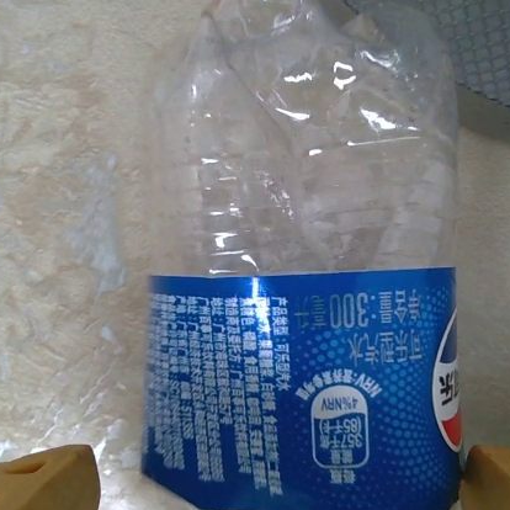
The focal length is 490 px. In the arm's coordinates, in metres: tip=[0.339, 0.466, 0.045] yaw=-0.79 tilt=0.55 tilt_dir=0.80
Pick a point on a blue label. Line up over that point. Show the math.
Blue label: pixel (302, 400)
Spot straight below the gripper: (280, 467)
Gap right in the picture: about 0.004 m
Gap up in the picture: about 0.016 m
Picture right, in the arm's axes = (cos(yaw), sin(yaw)) = (cos(-0.79), sin(-0.79)) = (0.704, -0.710)
Picture up, in the arm's axes = (-sin(yaw), cos(yaw)) = (0.710, 0.704)
Move = gap right * picture right + gap up * picture up = 0.004 * (0.704, -0.710) + 0.016 * (0.710, 0.704) = (0.014, 0.008) m
Target = tip + move = (0.339, 0.466) + (0.014, 0.008) = (0.353, 0.474) m
Distance to move = sqrt(0.014^2 + 0.008^2) = 0.016 m
Lined up before moving (within 0.02 m)? 0.016 < 0.02, so yes
